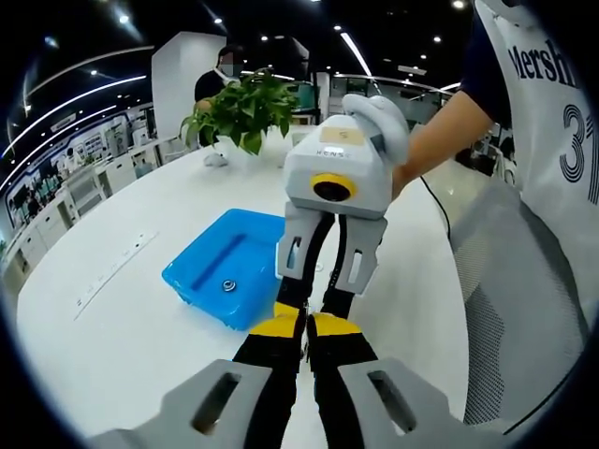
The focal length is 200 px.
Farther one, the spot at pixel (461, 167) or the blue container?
the spot at pixel (461, 167)

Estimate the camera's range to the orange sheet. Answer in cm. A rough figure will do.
no orange sheet in this image

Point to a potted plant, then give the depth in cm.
(244, 108), 45 cm

